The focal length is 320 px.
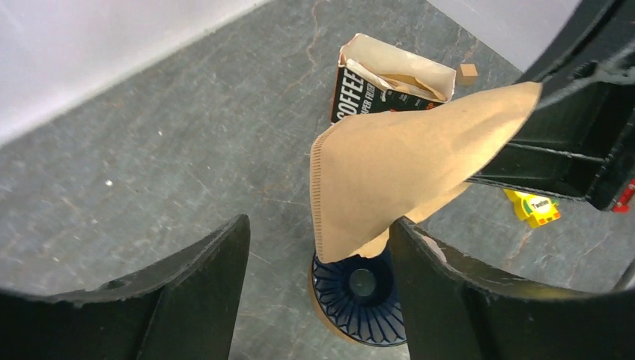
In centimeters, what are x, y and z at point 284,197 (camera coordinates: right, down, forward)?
(-5.2, 2.3, 44.9)

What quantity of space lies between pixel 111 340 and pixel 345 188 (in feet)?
0.425

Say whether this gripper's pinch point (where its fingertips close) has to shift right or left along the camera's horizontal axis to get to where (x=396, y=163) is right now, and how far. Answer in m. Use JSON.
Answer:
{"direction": "right", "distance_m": 0.039}

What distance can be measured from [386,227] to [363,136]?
4.8 centimetres

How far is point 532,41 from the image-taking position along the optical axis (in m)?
0.559

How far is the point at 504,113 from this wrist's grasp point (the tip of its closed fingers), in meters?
0.100

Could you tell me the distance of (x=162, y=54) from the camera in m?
0.538

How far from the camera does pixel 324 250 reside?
18.1 centimetres

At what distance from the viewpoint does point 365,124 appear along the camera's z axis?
17.5 centimetres

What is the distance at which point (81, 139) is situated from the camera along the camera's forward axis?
469mm

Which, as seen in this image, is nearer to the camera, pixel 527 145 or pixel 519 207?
pixel 527 145

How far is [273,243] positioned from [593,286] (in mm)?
424

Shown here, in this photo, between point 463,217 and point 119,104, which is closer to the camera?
point 463,217

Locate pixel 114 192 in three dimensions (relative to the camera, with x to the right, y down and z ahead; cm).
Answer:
(-28.4, 1.5, 44.0)

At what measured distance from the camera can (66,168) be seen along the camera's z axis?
1.479 feet

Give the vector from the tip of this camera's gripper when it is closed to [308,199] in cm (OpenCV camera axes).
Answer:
(-1.7, 0.6, 30.2)

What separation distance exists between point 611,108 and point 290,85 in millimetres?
439

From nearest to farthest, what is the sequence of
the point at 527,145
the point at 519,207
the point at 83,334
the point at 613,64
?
1. the point at 83,334
2. the point at 613,64
3. the point at 527,145
4. the point at 519,207

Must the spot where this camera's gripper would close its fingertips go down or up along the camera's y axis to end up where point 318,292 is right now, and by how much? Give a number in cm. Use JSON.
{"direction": "down", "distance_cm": 5.9}

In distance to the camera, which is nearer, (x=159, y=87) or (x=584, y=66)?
(x=584, y=66)

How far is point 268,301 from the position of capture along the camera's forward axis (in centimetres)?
39.6

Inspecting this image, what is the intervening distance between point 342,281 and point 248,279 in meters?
0.174

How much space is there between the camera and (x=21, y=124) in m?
0.471

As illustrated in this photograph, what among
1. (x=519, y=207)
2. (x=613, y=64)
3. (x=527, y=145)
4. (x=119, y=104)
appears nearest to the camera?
(x=613, y=64)

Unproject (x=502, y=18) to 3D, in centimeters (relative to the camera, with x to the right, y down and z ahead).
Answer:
(32.1, -29.1, 57.5)

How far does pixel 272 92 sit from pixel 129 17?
236 mm

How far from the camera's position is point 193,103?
503 millimetres
